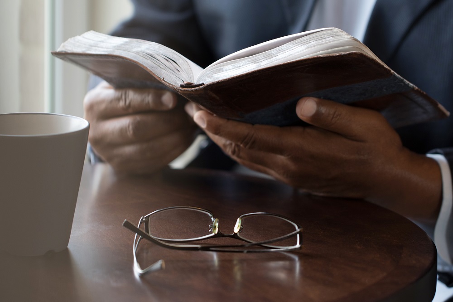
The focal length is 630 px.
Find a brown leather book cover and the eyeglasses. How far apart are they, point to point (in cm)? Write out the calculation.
Brown leather book cover: at (283, 87), depth ≈ 48.8 cm
Eyeglasses: at (207, 228), depth ≈ 48.5 cm
Offset across the image ≈ 12.4 cm
Depth offset = 48.8 - 48.5 = 0.3 cm
Total distance = √(offset across the image² + depth offset²) = √(12.4² + 0.3²) = 12.4 cm
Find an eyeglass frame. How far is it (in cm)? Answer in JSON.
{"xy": [213, 234], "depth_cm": 45.6}
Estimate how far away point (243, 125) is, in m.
0.555
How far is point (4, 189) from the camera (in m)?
0.403
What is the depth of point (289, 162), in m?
0.594
